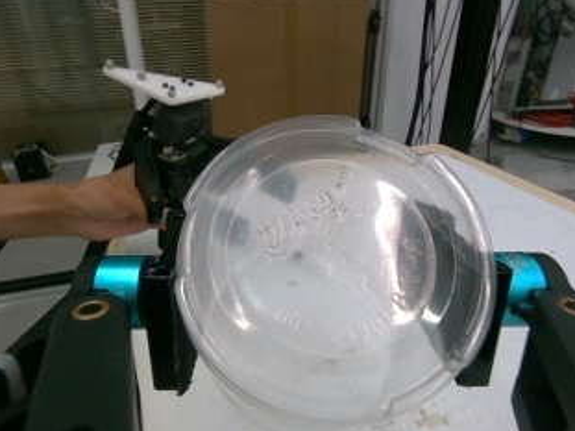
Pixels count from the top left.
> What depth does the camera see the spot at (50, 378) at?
The camera is 55mm from the spot at (50, 378).
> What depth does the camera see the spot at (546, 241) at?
The camera is 435mm from the spot at (546, 241).
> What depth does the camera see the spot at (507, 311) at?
The camera is 88mm from the spot at (507, 311).
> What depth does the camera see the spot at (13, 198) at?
The camera is 334mm from the spot at (13, 198).
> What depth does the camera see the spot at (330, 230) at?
The camera is 89mm from the spot at (330, 230).
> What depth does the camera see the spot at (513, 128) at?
The camera is 2483mm from the spot at (513, 128).
